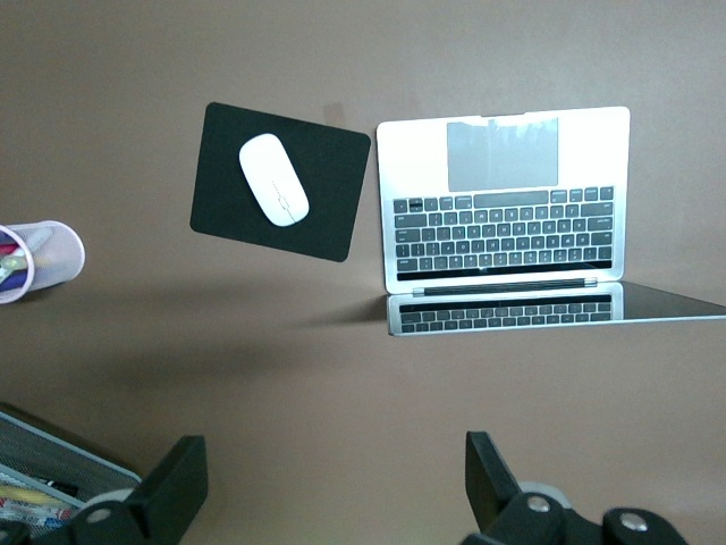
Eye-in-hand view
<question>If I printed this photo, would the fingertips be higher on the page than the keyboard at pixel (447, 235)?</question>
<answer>no</answer>
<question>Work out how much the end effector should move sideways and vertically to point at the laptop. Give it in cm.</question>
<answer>17.9 right, then 11.5 up</answer>
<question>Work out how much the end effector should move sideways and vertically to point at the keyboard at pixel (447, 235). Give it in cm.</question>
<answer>11.1 right, then 8.0 up</answer>
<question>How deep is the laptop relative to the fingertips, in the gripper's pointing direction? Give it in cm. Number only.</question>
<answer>39.1</answer>
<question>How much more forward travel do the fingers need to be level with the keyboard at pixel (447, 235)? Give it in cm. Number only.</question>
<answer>39.5</answer>
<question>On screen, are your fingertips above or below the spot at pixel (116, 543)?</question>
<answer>above</answer>
